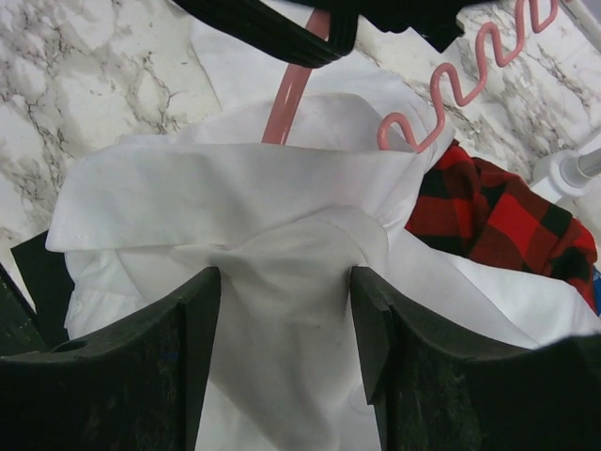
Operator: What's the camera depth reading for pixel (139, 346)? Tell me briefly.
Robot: Measured from the camera, pixel (139, 346) is 7.3 centimeters away.
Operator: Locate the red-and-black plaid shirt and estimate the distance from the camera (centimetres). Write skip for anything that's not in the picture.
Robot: (498, 208), 25.4 centimeters
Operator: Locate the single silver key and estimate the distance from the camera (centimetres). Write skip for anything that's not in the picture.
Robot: skip
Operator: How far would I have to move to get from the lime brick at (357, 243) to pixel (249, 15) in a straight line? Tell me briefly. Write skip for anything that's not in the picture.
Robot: skip
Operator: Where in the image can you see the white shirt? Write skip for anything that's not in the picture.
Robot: (283, 188)
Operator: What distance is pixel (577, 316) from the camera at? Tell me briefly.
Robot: The z-distance from the camera to pixel (577, 316) is 22.8 centimeters.
